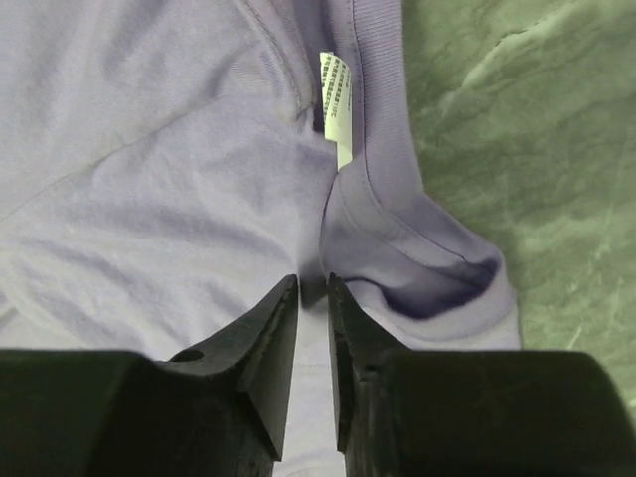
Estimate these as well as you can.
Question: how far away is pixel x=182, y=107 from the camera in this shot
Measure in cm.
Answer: 15.7 cm from the camera.

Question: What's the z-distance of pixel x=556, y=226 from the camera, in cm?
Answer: Pixel x=556, y=226 sits about 15.0 cm away.

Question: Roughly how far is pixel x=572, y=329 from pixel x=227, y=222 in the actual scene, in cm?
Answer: My estimate is 16.3 cm.

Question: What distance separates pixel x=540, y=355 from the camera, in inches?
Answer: 1.3 in from the camera.

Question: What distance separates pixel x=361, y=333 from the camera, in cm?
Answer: 8.9 cm from the camera.

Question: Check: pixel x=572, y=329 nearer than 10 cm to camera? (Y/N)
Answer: N

